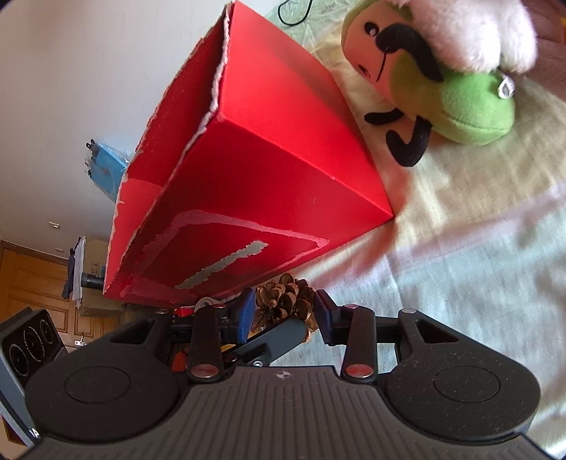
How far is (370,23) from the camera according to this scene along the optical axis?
4.64 inches

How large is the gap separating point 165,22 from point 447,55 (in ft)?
2.252

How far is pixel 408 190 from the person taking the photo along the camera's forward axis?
6.16 inches

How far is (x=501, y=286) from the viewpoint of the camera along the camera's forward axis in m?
0.100

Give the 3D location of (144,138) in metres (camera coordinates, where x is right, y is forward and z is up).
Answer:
(-0.182, 0.293, 0.116)

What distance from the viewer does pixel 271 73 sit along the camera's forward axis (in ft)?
0.418

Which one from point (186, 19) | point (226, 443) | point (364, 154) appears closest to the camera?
point (226, 443)

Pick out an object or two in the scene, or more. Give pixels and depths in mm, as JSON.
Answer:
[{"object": "pale cloth", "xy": [460, 248], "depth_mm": 124}]

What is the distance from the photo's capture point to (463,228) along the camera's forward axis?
0.125 meters

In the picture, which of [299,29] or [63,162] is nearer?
[299,29]

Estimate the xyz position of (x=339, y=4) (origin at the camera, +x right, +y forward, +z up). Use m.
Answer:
(0.079, 0.270, 0.321)

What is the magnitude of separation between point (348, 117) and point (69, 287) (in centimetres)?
160.8

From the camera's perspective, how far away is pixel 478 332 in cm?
10.4

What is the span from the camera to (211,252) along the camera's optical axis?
0.563 feet

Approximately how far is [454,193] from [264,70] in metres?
0.129

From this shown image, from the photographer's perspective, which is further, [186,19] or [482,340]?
[186,19]

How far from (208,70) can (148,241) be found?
193 millimetres

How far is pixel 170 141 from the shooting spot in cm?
30.9
